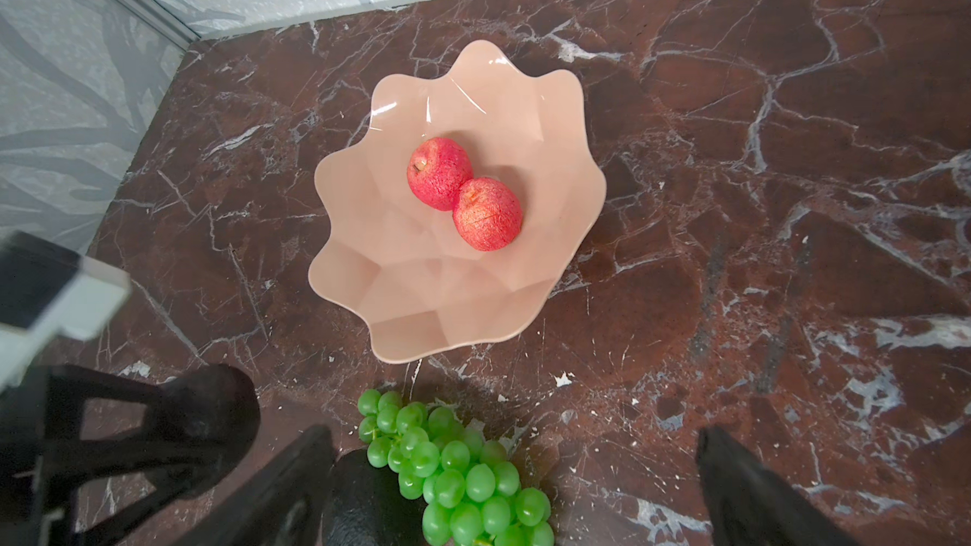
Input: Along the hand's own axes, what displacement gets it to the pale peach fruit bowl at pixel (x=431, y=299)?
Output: 71 mm to the left, then 100 mm down, then 193 mm forward
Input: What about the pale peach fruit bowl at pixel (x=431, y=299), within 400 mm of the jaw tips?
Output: yes
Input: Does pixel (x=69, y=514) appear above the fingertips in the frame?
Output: no
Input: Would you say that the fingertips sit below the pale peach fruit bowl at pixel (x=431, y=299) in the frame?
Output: yes
